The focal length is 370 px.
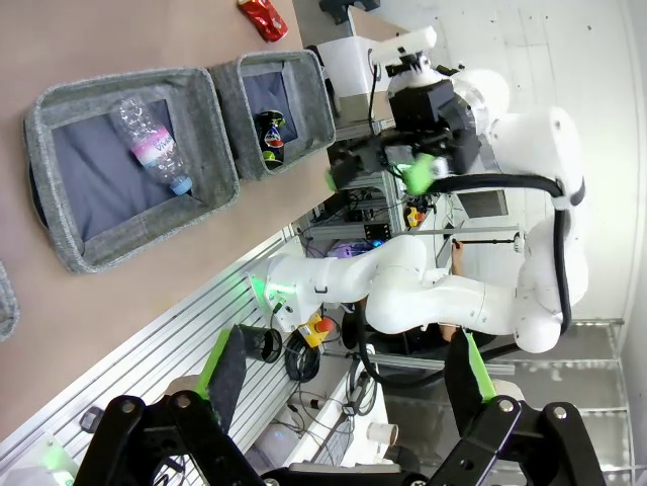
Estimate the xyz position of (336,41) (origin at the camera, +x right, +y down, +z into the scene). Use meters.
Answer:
(0.040, -0.999, 1.566)

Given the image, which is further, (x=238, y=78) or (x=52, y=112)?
(x=238, y=78)

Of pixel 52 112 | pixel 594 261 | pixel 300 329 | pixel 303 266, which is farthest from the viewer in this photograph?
pixel 594 261

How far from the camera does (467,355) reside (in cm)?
11.9

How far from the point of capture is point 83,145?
397 millimetres

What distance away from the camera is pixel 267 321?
935mm

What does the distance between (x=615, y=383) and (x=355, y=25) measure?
3.39 meters

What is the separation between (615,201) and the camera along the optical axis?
255.1 centimetres

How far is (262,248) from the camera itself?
94.7 centimetres

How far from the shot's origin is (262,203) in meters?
0.73

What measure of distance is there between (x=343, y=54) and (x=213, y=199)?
135.4 centimetres

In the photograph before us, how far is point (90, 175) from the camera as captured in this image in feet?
1.35

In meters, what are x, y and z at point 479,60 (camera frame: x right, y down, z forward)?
(1.304, -1.625, 2.676)

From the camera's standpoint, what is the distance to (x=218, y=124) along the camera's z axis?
521 mm

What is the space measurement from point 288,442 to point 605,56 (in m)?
3.42

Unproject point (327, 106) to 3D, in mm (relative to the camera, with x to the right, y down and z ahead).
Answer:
(-1, -326, 796)

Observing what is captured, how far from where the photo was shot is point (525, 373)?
2.90 meters

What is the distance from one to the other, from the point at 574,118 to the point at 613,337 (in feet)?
7.12

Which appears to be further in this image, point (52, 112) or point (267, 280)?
point (267, 280)

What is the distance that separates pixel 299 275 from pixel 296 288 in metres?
0.03

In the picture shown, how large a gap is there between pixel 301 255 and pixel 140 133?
0.68 meters

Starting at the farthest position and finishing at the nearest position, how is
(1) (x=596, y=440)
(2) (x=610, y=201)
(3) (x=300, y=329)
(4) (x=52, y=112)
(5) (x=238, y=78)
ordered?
(2) (x=610, y=201)
(1) (x=596, y=440)
(3) (x=300, y=329)
(5) (x=238, y=78)
(4) (x=52, y=112)

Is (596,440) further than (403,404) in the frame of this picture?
No
